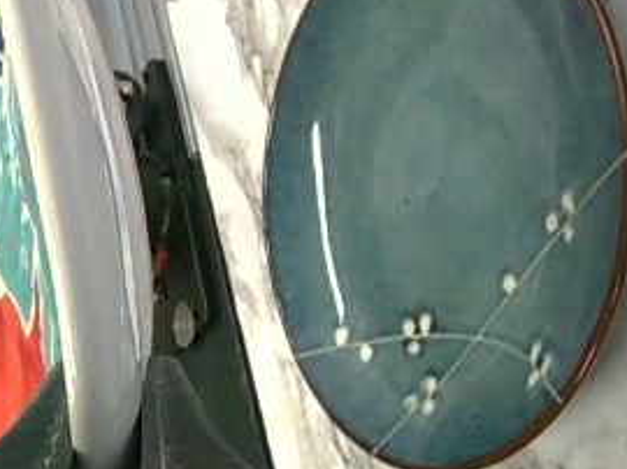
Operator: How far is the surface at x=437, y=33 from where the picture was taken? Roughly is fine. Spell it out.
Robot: three hundred sixty-two millimetres
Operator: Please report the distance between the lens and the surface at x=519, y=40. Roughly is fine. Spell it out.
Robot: three hundred twenty-two millimetres
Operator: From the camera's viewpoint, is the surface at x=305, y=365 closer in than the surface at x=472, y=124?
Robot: no
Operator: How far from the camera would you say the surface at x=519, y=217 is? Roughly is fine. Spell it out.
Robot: three hundred thirty millimetres
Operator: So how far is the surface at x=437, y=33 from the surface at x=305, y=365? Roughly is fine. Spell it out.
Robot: one hundred fifty-four millimetres
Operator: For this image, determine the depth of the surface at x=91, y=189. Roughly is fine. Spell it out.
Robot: one hundred eight millimetres
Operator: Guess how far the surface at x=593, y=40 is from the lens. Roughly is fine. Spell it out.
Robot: two hundred eighty-one millimetres
